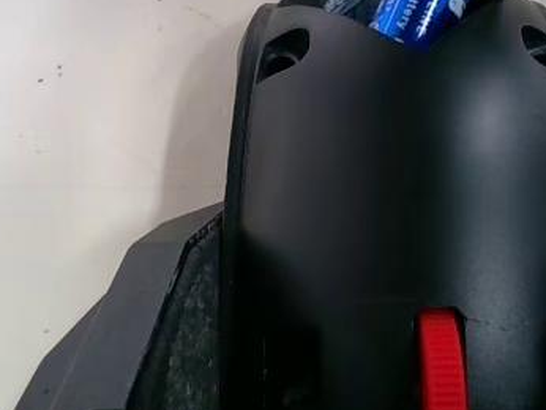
The spot at pixel <516, 141> sits 8.8 centimetres from the camera.
The 3D distance between the spot at pixel <370, 62> and the spot at pixel <62, 130> comes to 6.7 centimetres.
The estimated distance from the spot at pixel <516, 141> to the spot at pixel <258, 106> is 3.9 centimetres.
